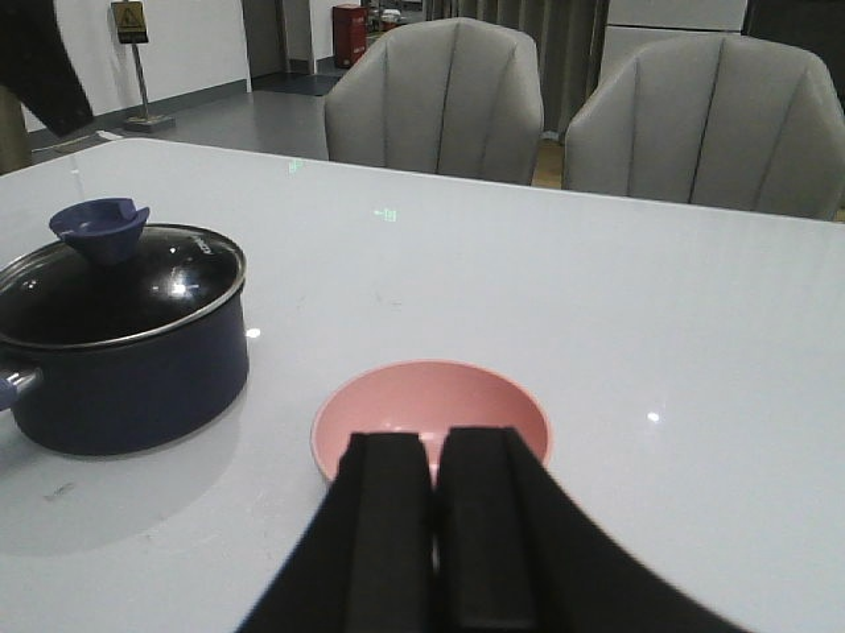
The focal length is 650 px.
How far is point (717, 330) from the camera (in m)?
0.580
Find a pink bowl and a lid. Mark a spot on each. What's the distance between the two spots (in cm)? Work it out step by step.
Pink bowl: pixel (415, 396), depth ≈ 42.7 cm
Lid: pixel (62, 300), depth ≈ 42.4 cm
Difference across the image ≈ 23.6 cm
Depth difference = 42.7 - 42.4 = 0.3 cm
Distance = √(difference across the image² + depth difference²) = √(23.6² + 0.3²) = 23.6 cm
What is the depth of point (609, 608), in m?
0.066
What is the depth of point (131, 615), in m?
0.329
